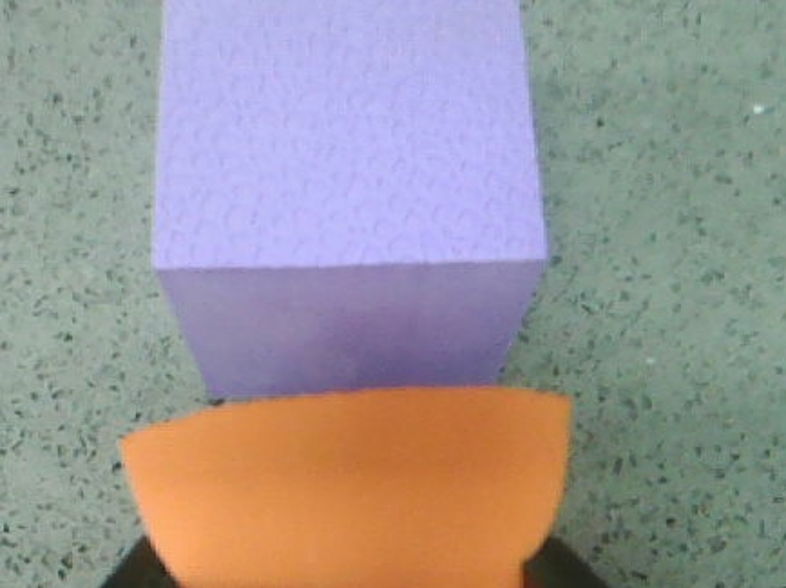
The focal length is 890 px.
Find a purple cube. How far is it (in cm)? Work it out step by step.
Location: (350, 228)
Opposite edges: (156, 198), (540, 198)
Size in pixels = 540 - 156 = 384 px
True size ≈ 6.0 cm
Depth = focal length * true size / size in pixels = 890 * 6.0 / 384 = 13.9 cm
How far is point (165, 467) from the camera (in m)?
0.106
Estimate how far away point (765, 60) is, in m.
0.220
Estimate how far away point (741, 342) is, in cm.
19.3
